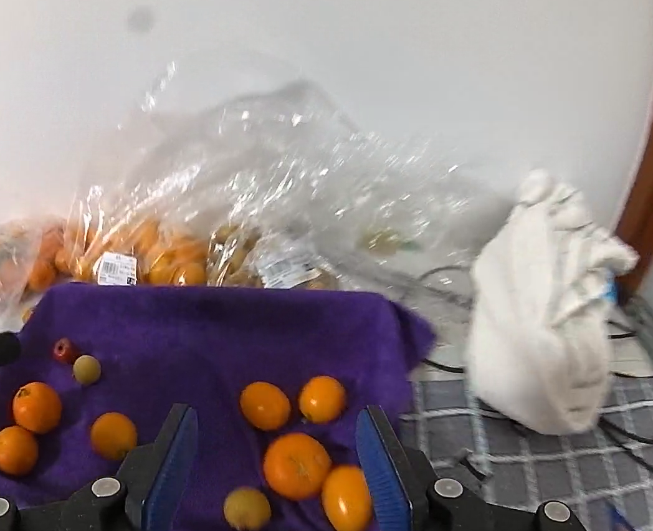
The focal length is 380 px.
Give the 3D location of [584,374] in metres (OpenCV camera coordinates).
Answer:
(0.204, 0.075, 0.242)

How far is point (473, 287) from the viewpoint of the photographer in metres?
0.368

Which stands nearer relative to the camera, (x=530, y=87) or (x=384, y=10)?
(x=384, y=10)

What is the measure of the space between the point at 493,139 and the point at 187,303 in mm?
359

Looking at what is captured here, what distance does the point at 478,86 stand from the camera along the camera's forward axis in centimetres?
34.8

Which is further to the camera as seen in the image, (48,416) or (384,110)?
(384,110)

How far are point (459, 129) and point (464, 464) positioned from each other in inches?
12.60

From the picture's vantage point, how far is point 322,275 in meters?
0.344

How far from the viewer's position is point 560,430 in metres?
0.228

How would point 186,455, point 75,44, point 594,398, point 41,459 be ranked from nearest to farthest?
1. point 186,455
2. point 41,459
3. point 594,398
4. point 75,44

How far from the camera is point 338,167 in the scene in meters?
0.361

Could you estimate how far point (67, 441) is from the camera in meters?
0.226

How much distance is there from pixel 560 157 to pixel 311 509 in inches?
17.57

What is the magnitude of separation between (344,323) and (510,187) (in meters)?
0.264

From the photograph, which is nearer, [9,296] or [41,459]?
[41,459]

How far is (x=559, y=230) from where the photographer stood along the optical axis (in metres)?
0.288

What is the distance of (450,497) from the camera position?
2.69 inches

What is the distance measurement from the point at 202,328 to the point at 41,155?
32.0 cm

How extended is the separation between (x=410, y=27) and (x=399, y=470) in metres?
0.368

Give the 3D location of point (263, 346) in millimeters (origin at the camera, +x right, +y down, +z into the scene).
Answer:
(-52, 67, 312)

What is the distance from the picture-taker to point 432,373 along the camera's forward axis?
0.981ft

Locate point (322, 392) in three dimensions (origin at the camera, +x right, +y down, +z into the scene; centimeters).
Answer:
(-0.2, 8.5, 25.0)

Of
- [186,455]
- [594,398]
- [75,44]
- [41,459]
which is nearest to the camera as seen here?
[186,455]
